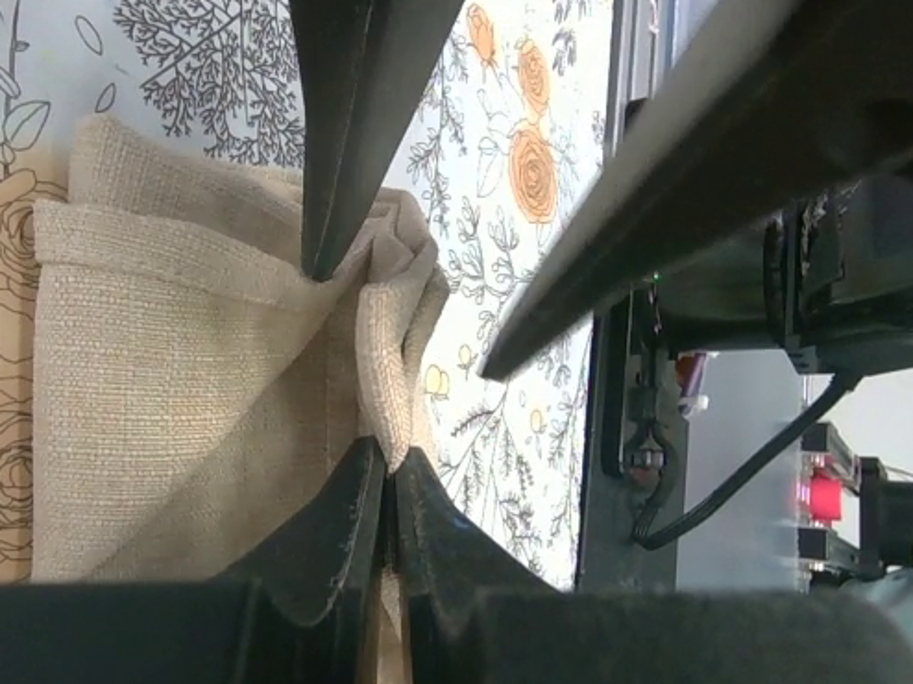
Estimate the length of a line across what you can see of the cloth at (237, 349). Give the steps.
Physical size ~ 6.8 cm
Endpoints: (36, 349), (424, 349)
Size in the image = 424 - 36 = 388 px
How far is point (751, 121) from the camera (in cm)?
7.2
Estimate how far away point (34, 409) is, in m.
0.126
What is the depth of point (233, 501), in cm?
15.4
